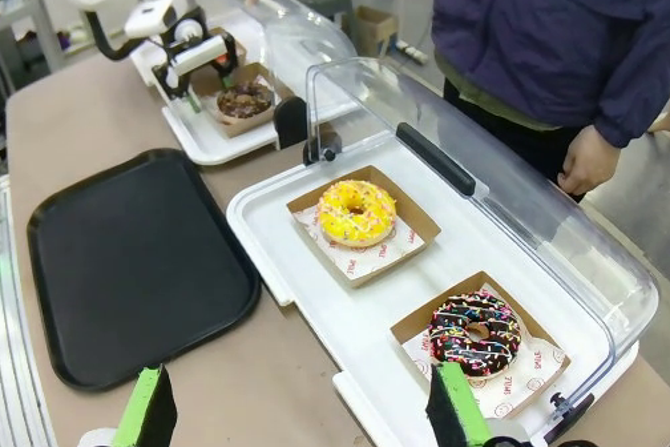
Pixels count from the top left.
(1) Is the yellow donut at pixel (355,210) or the black tray at pixel (142,273) the larger object in real life?
Solution: The black tray.
(2) On the screen, to get to the yellow donut at pixel (355,210), which vertical direction does the sprinkled donut at pixel (483,357) need to take?
Solution: Up.
(3) On screen, relative to the white display tray at pixel (350,319), is the yellow donut at pixel (355,210) up or down?
Solution: Up.
(4) For a robot that picked up the black tray at pixel (142,273), which way would it carry it to reach the white display tray at pixel (350,319), left or right in the frame?
Solution: Right.
(5) The black tray at pixel (142,273) stays where it is. Does the sprinkled donut at pixel (483,357) need to be moved left or right to reach it?
Solution: Left.
